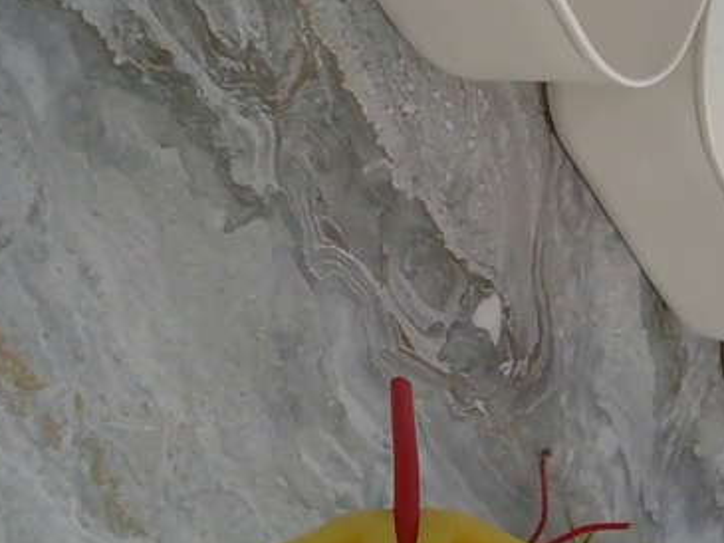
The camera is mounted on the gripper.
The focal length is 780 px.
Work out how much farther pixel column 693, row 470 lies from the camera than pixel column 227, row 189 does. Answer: About 26.1 cm
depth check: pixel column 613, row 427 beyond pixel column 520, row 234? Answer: Yep
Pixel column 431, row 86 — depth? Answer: About 28.4 cm
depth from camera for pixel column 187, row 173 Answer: About 21.9 cm
